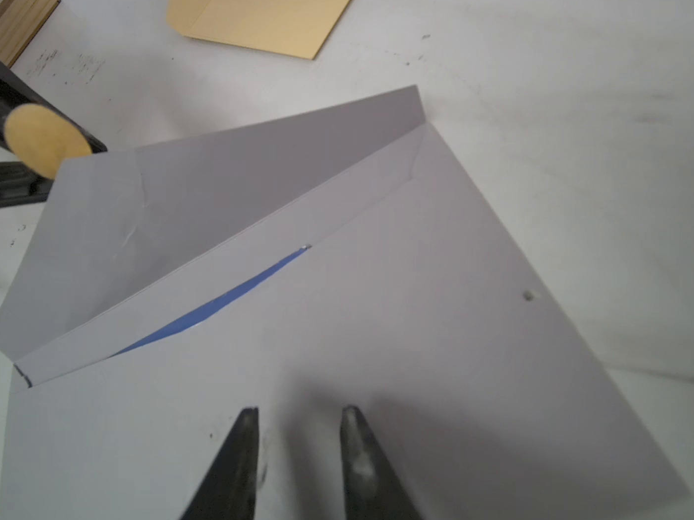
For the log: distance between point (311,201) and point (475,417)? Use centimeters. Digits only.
8.0
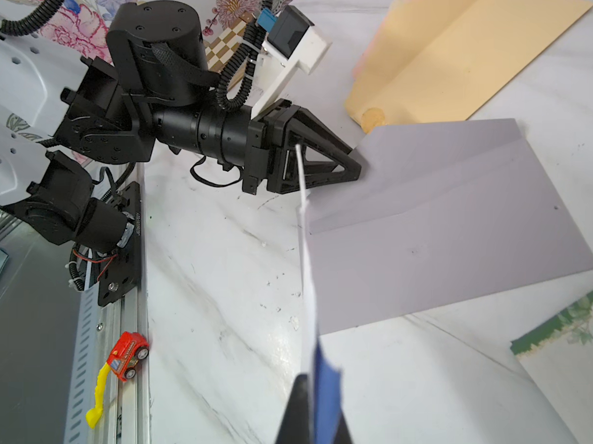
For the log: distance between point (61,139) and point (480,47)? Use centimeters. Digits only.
40.7
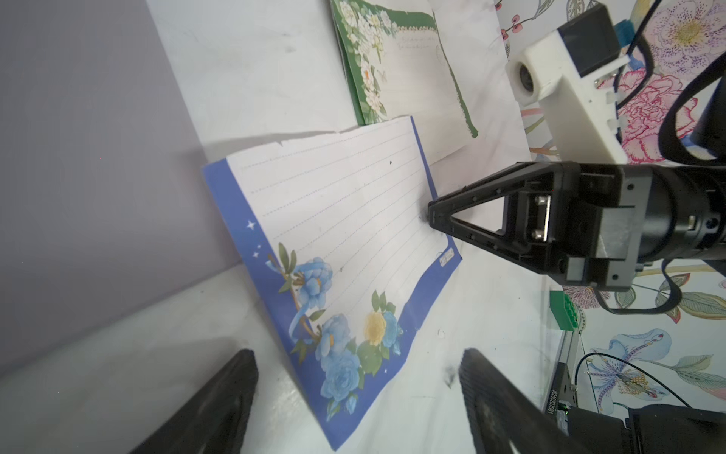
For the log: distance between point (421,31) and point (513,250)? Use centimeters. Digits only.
20.5
